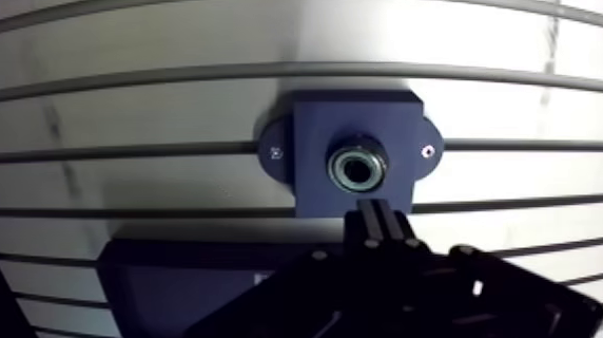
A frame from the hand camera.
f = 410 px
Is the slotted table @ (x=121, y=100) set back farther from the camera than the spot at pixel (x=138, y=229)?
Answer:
no
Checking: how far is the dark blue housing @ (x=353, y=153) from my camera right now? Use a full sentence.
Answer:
The image puts the dark blue housing @ (x=353, y=153) at a depth of 22.5 centimetres.
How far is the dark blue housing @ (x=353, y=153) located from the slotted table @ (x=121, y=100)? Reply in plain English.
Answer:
Straight-line distance, the dark blue housing @ (x=353, y=153) to the slotted table @ (x=121, y=100): 15.0 centimetres.
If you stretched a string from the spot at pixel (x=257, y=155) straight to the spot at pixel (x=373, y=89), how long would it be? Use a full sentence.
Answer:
A string stretched from the spot at pixel (x=257, y=155) to the spot at pixel (x=373, y=89) would measure 8.2 centimetres.
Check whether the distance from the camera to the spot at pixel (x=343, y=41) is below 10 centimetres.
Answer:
no
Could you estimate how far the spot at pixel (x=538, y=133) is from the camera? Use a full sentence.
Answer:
In camera coordinates, the spot at pixel (x=538, y=133) has a depth of 25.8 centimetres.
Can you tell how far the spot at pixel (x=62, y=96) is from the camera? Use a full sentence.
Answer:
From the lens, the spot at pixel (x=62, y=96) is about 23.6 centimetres away.
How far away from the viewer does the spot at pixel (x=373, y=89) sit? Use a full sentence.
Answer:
The distance from the camera to the spot at pixel (x=373, y=89) is 24.1 centimetres.
